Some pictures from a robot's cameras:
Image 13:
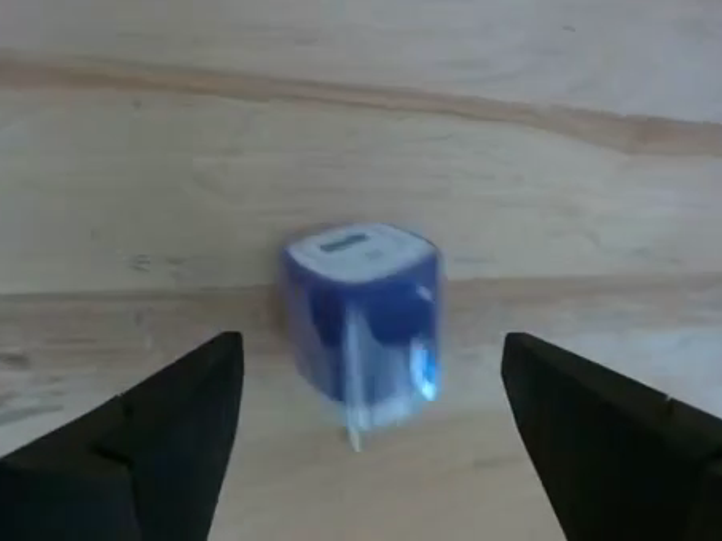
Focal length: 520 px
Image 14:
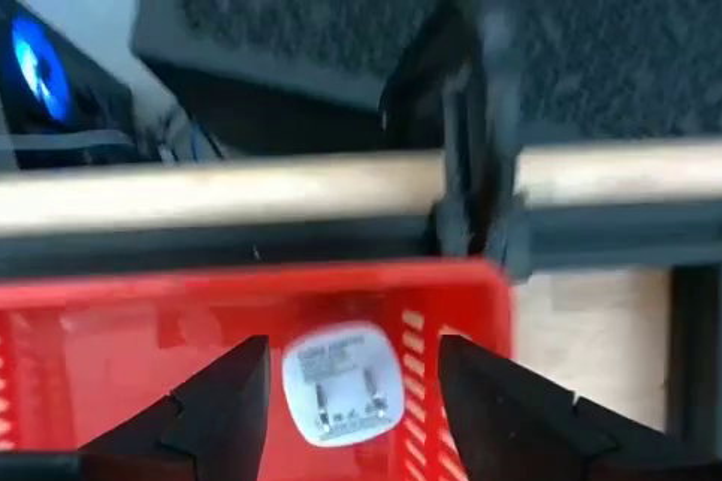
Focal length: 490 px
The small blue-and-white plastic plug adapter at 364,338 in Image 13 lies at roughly 10.0 centimeters from the camera.
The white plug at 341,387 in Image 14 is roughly 2.9 centimeters across.
